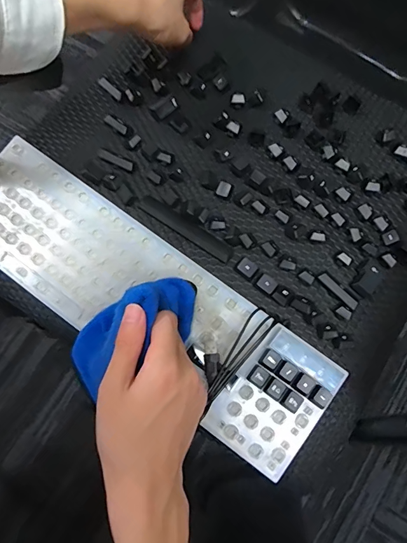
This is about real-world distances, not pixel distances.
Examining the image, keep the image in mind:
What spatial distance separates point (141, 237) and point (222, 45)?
0.270 metres

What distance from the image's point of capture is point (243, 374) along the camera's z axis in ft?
1.203

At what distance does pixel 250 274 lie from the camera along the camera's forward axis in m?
0.398

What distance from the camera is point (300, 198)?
42.0cm

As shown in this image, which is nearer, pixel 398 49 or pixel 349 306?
pixel 349 306

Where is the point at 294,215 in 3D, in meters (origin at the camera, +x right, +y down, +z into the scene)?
(0.100, -0.061, 0.424)

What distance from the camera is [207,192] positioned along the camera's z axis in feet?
1.435

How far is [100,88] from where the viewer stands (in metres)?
0.468

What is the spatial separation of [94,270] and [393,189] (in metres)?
0.343

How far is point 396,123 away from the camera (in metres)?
0.464

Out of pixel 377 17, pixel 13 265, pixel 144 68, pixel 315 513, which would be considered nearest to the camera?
pixel 13 265

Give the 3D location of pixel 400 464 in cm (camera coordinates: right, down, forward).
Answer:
(41.1, 40.2, 78.7)

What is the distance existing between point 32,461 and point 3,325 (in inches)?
11.91

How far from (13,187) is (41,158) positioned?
0.043 metres

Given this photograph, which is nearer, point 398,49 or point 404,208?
point 404,208

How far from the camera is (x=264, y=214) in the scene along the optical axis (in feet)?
1.411

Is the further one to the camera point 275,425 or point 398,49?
point 398,49

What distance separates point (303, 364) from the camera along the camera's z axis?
361 millimetres

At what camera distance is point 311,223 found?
1.401 ft

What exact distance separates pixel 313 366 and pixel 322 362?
0.034 feet

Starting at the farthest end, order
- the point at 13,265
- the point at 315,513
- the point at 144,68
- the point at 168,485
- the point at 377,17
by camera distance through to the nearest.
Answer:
1. the point at 377,17
2. the point at 315,513
3. the point at 144,68
4. the point at 13,265
5. the point at 168,485

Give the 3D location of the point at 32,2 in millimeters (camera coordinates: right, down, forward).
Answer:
(-107, -168, 250)

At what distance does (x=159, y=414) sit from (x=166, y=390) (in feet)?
0.055
